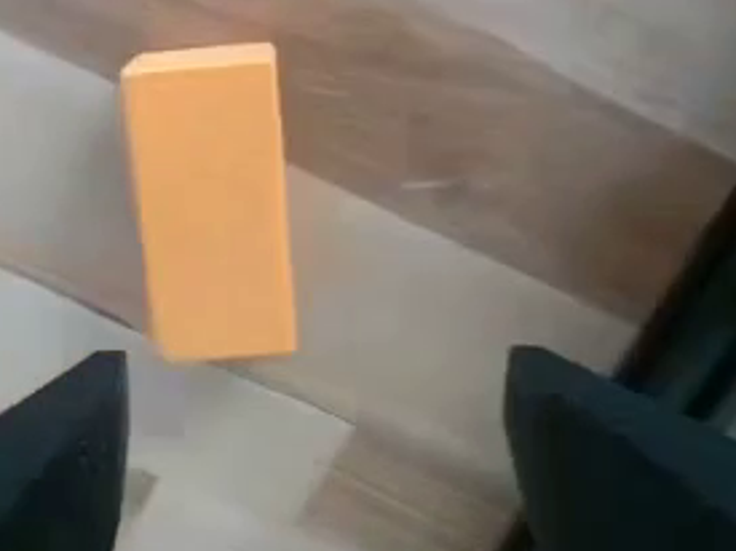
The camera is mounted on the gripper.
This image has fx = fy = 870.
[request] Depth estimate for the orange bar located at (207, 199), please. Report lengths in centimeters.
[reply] 16.6 cm
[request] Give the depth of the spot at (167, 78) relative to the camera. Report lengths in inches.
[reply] 6.2 in
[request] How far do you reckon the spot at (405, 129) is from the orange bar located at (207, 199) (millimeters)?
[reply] 53 mm
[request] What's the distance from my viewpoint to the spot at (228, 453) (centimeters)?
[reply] 22.3 cm
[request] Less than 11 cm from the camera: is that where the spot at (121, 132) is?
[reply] Nope
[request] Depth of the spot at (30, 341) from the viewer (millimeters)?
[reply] 205 mm
